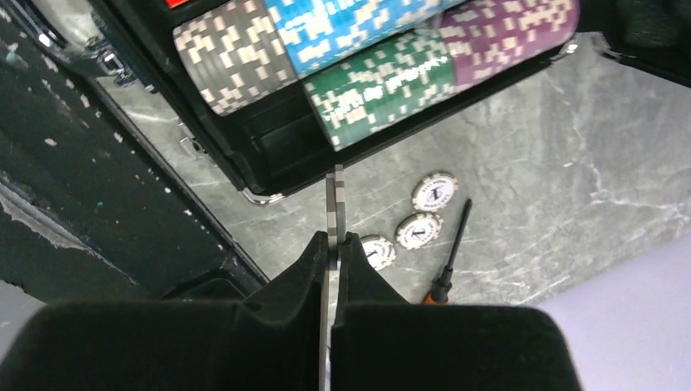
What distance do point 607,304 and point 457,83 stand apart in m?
0.515

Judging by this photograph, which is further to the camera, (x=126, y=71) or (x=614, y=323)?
(x=614, y=323)

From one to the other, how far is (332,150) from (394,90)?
0.052 metres

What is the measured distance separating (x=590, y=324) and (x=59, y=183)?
24.36 inches

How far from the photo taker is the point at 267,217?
0.255 m

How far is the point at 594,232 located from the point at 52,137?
503 millimetres

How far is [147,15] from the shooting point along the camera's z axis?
0.132 metres

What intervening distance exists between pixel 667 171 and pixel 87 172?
52.2cm

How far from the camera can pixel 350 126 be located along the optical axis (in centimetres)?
17.2

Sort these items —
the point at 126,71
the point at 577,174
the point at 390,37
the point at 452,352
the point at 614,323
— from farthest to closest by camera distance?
the point at 614,323 > the point at 577,174 > the point at 390,37 > the point at 126,71 > the point at 452,352

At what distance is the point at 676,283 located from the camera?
505 millimetres

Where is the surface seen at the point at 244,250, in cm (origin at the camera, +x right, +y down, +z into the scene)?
(-7.5, 4.1, 26.8)

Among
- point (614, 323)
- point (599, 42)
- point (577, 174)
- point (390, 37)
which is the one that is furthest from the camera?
point (614, 323)

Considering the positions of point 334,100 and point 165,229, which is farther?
point 165,229

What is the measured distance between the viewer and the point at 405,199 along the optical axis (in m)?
0.285

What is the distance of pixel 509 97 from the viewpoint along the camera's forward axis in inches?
9.97

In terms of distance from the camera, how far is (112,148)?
7.59 inches

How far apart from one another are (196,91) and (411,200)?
0.186 m

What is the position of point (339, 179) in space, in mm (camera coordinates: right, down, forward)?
(-2, -6, 136)

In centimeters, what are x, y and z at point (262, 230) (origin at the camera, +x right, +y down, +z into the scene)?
(-5.9, 2.5, 26.1)

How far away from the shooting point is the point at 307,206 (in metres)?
0.260

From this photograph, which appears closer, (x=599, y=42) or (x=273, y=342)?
(x=273, y=342)

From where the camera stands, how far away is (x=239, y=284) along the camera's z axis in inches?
11.12
